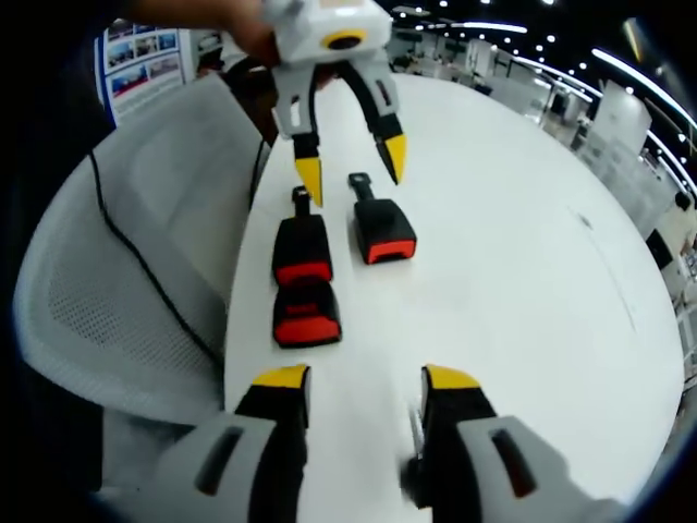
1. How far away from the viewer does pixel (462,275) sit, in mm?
218 mm
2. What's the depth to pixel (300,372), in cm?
9.5 cm
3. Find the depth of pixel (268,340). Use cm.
17.7 cm
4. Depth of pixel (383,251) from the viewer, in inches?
8.1 in
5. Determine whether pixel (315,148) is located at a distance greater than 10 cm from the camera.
yes
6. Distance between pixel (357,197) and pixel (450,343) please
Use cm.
19.6 cm
